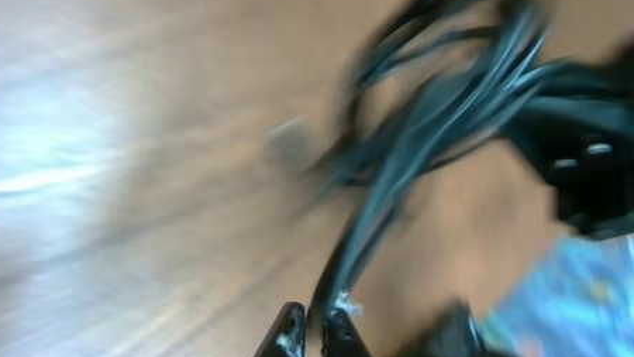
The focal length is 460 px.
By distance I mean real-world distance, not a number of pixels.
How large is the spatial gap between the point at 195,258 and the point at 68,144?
0.161 meters

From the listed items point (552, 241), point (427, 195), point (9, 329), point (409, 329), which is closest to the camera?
point (9, 329)

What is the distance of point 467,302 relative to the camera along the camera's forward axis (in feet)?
2.383

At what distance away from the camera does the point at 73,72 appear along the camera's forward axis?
0.415m

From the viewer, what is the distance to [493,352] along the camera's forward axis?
1.762 feet

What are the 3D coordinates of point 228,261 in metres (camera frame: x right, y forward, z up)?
(-0.093, 0.491, -0.088)

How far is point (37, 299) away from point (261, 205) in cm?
22.9

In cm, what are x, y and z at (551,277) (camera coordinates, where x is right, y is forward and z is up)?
(46.6, 90.5, -19.5)

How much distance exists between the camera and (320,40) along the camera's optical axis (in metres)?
0.592

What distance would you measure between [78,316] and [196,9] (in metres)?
0.326

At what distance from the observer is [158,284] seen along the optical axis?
1.462ft

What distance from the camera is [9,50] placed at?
1.267 ft

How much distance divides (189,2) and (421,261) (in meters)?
0.463

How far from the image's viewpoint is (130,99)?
0.442 meters

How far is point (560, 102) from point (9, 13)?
1.415ft

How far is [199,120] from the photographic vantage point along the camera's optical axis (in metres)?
0.483

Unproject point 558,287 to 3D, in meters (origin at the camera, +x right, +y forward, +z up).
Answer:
(0.497, 0.936, -0.222)

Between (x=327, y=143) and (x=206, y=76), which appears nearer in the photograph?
(x=206, y=76)

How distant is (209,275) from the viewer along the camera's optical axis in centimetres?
47.7

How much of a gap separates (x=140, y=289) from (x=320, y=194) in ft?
0.770

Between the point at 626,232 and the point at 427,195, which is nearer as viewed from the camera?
the point at 626,232

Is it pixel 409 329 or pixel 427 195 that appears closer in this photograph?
pixel 409 329

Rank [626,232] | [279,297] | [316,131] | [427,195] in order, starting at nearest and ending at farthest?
[626,232]
[279,297]
[316,131]
[427,195]
